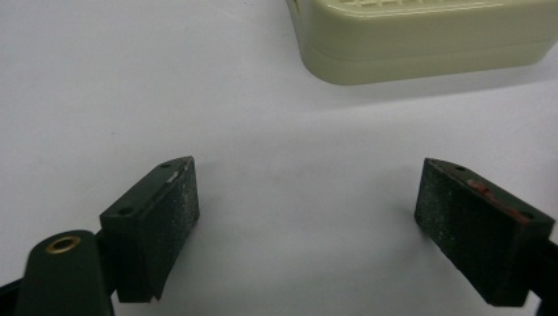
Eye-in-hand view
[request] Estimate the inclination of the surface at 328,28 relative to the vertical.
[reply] around 8°
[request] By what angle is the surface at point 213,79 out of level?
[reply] around 0°
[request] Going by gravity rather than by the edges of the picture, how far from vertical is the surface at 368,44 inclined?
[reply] around 7°
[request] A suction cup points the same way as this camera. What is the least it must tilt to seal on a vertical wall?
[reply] around 62°
